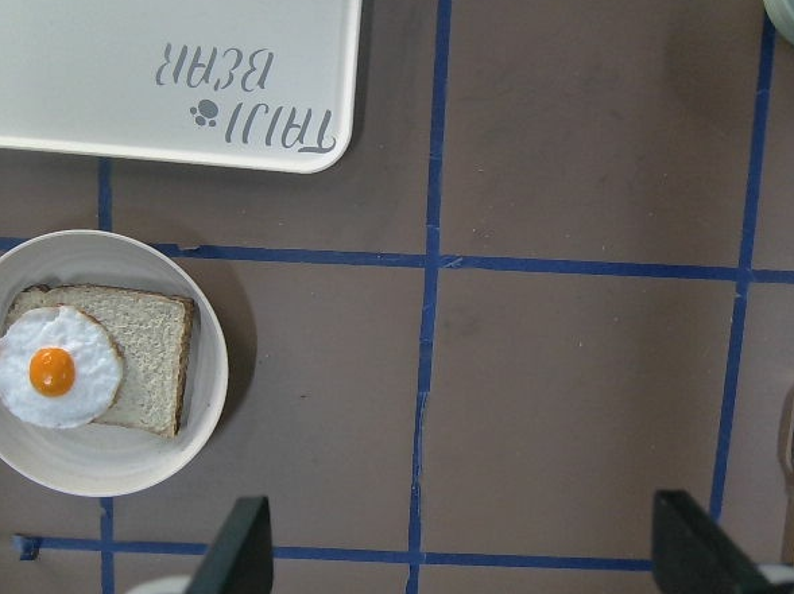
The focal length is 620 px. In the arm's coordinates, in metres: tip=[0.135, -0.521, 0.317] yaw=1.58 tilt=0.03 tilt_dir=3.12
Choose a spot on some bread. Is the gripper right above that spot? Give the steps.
Bread: pixel (148, 325)
Where the gripper would land: (428, 331)
Gap right in the image ~ -0.204 m
Gap up in the image ~ 0.011 m
Image right, in the arm's axes = (cos(yaw), sin(yaw)) = (cos(1.58), sin(1.58)) = (-0.009, 1.000)
Image up, in the arm's axes = (-sin(yaw), cos(yaw)) = (-1.000, -0.009)
Move = gap right * image right + gap up * image up = -0.204 * (-0.009, 1.000) + 0.011 * (-1.000, -0.009) = (-0.009, -0.204) m
Target = tip + move = (0.135, -0.521) + (-0.009, -0.204) = (0.126, -0.725) m
Length of the move = sqrt((-0.009)**2 + (-0.204)**2) = 0.204 m
Lined up (within 0.02 m)? 0.204 >= 0.02, so no
